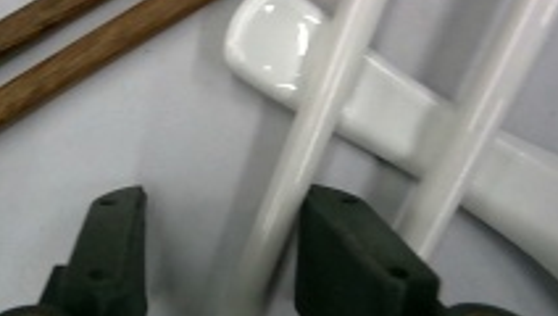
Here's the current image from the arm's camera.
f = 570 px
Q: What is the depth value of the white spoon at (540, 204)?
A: about 11.2 centimeters
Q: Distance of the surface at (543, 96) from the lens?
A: about 11.6 centimeters
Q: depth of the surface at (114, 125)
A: about 10.6 centimeters
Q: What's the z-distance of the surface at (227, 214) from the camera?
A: about 10.9 centimeters
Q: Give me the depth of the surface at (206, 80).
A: about 10.8 centimeters
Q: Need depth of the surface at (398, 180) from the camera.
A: about 11.3 centimeters
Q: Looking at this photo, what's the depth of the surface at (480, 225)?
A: about 11.5 centimeters
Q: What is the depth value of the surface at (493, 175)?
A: about 11.3 centimeters
